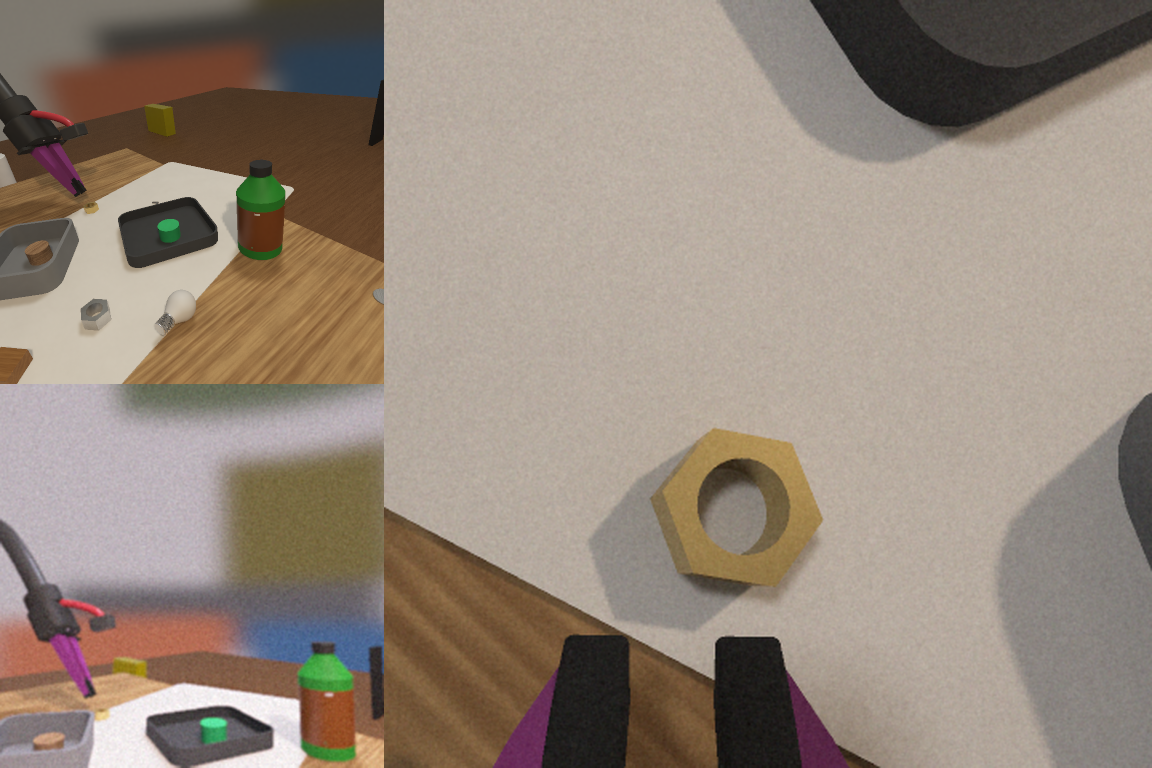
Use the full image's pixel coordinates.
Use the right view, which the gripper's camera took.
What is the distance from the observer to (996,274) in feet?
0.592

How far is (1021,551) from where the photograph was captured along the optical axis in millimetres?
165

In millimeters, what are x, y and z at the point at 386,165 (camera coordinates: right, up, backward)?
(-76, 44, -143)

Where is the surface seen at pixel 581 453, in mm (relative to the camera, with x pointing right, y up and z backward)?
(-36, -13, -141)

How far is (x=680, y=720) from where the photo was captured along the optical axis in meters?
0.137

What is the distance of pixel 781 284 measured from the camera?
6.42 inches

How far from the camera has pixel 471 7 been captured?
0.514 ft

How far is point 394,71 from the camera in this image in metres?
0.148

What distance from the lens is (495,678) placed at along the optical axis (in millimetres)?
129

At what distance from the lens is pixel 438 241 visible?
0.467 feet

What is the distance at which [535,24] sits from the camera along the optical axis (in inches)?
6.31

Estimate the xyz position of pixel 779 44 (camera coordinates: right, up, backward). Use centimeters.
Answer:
(0.2, 7.8, -17.8)

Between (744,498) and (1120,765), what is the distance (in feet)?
0.297
